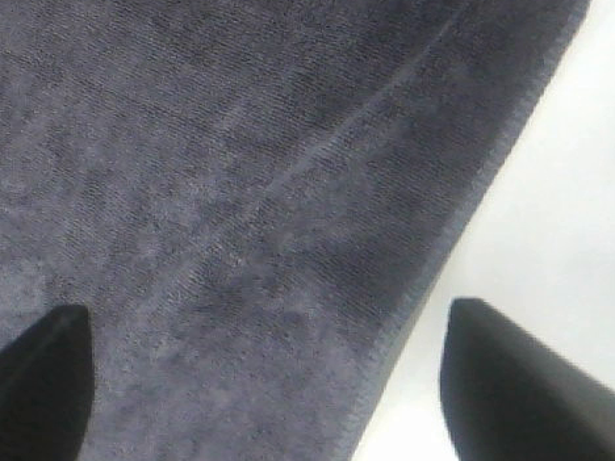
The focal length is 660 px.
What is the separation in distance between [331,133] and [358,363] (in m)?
0.078

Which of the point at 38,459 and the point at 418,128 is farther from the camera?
the point at 418,128

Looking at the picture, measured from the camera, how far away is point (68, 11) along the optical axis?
0.249m

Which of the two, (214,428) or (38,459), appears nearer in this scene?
(38,459)

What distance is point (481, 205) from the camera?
0.731 feet

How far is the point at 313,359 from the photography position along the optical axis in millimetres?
236

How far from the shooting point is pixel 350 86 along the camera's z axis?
0.223 meters

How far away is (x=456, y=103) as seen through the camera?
0.213 meters

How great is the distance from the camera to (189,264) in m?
0.246

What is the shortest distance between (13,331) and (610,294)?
0.216 metres

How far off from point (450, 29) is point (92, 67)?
135 mm

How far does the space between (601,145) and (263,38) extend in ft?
0.379

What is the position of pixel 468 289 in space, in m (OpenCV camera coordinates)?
(0.053, 0.019, 0.225)

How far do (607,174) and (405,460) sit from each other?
115 millimetres

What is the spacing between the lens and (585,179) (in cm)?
21.4

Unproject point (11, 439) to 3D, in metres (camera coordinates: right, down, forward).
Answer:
(-0.039, 0.027, 0.087)

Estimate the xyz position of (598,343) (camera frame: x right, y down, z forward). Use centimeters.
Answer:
(9.0, 3.5, 21.7)

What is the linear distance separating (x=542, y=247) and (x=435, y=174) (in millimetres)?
41

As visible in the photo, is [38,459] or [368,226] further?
[368,226]

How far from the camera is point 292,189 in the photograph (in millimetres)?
231

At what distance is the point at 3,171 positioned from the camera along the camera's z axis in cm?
26.0
